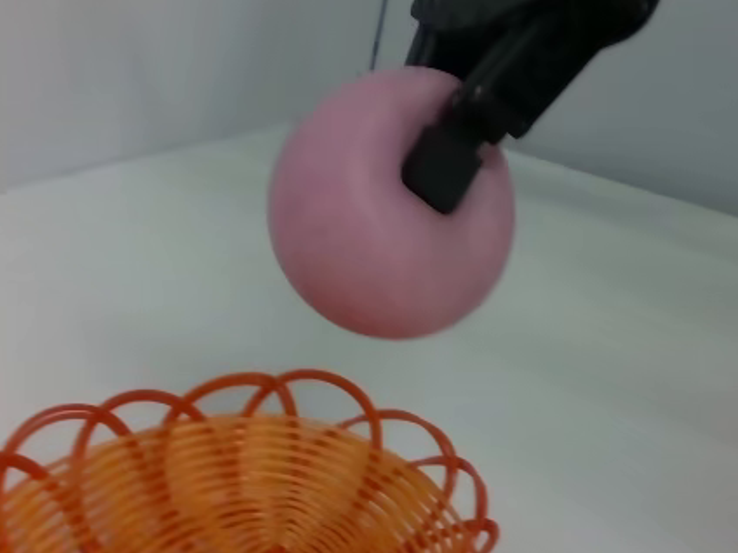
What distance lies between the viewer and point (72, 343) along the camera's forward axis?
42.8 centimetres

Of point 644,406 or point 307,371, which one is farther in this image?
point 644,406

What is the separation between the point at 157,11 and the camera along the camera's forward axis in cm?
63.2

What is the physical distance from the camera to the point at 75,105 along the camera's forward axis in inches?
23.59

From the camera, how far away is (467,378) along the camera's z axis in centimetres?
46.6

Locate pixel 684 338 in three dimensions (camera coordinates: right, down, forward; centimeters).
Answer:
(16.2, 3.2, 55.4)

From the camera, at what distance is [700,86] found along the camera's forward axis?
79.0 cm

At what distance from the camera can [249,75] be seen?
0.741m

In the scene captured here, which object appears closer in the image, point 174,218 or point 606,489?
point 606,489

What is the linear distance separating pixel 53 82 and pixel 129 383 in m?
0.240

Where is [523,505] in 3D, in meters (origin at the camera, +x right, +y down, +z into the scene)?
(0.055, 0.082, 0.380)

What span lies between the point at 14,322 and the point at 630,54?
536 millimetres

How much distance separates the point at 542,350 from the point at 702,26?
379mm

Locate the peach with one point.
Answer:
(376, 235)

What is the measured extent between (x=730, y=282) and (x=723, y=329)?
0.281ft

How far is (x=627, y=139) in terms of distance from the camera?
825mm

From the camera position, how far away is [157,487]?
0.297 m
